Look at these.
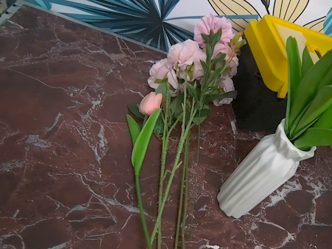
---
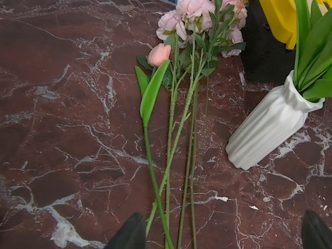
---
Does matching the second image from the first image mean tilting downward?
Yes.
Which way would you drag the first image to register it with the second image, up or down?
Up.
